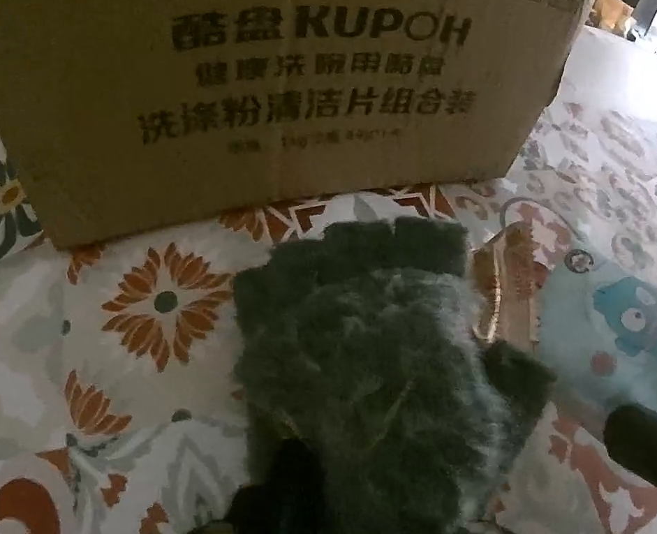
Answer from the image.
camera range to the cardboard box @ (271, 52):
128 mm
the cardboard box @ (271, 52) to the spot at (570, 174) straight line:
212 mm
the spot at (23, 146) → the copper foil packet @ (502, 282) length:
166 mm
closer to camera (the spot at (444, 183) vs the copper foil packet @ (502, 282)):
the copper foil packet @ (502, 282)
